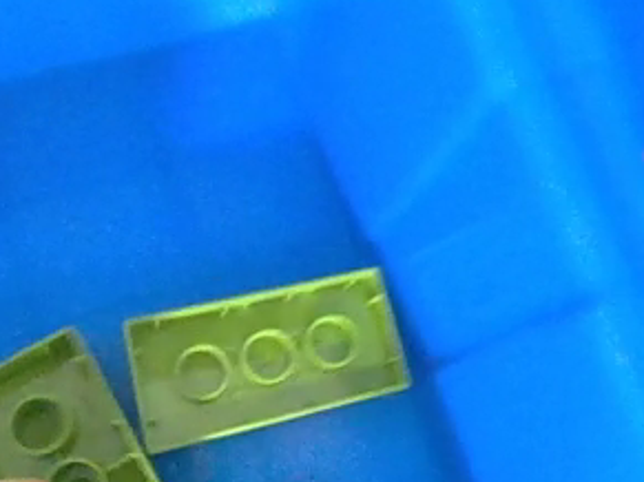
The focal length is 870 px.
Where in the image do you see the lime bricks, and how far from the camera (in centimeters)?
(266, 357), 21.9 centimeters

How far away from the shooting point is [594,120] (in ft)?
0.439

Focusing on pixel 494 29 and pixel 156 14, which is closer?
pixel 494 29

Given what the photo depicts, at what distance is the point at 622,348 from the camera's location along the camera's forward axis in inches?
4.96

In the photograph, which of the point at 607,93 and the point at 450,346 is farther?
the point at 450,346

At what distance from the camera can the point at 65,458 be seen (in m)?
0.201

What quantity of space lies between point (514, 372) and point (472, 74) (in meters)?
0.059

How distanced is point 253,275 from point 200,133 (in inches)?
1.65

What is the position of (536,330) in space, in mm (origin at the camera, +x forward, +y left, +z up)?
(150, -38, -16)

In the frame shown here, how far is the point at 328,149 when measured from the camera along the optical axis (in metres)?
0.238

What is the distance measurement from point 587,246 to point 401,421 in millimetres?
109

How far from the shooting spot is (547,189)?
131 mm

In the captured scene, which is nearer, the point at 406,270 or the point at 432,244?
the point at 432,244

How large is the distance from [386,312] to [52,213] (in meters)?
0.089

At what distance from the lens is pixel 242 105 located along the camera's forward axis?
0.243 meters

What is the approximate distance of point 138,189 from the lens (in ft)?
0.766

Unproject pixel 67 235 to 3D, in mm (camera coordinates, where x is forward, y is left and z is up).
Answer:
(228, 64, 2)

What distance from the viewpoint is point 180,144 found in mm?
238
